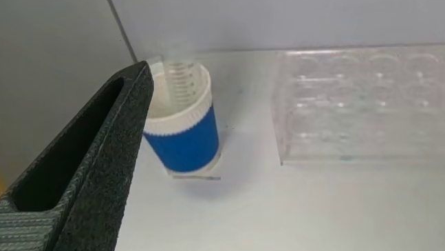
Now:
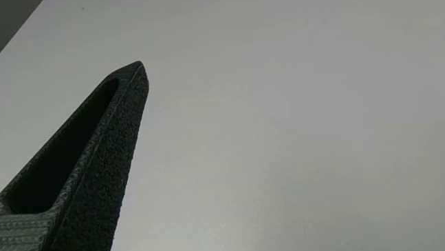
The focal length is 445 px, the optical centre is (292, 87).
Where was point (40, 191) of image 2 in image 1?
on the gripper
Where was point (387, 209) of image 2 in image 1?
out of view
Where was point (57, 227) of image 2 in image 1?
on the gripper
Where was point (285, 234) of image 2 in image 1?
out of view
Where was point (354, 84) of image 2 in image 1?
out of view
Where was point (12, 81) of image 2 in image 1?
out of view
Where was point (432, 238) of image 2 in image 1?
out of view
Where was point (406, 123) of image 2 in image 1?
out of view
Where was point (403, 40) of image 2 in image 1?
out of view
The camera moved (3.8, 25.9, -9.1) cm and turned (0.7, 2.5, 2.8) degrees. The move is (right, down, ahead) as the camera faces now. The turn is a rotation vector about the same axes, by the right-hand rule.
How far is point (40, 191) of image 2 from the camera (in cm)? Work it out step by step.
Match in image 1: it moves with the camera, so can't triangulate
Estimated depth ≈ 8.3 cm
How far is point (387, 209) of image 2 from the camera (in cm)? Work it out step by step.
Match in image 1: out of view, so can't triangulate
Estimated depth ≈ 23.5 cm
